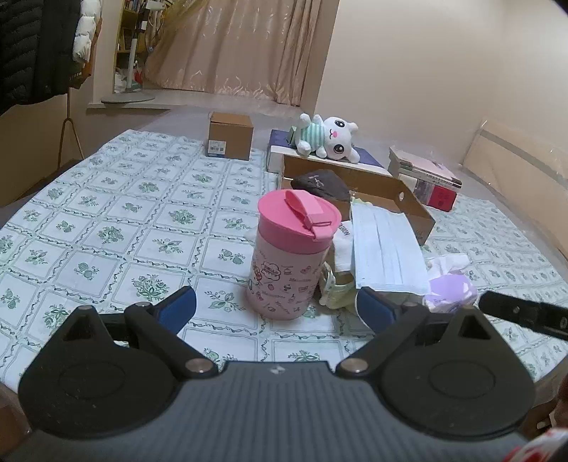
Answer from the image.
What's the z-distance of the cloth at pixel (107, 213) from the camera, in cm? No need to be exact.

40 cm

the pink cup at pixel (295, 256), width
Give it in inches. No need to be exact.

3 in

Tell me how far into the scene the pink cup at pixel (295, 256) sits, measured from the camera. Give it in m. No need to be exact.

0.26 m

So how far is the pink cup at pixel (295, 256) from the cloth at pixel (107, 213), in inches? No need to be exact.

14 in

